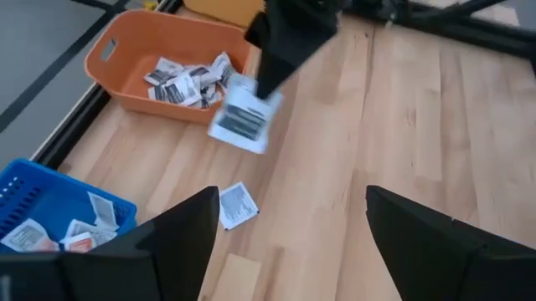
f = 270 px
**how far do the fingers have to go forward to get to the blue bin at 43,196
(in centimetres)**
19.4

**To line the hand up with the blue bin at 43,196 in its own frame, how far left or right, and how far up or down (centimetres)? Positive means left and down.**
[28.9, 10.7]

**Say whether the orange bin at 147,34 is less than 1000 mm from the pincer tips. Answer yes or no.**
Yes

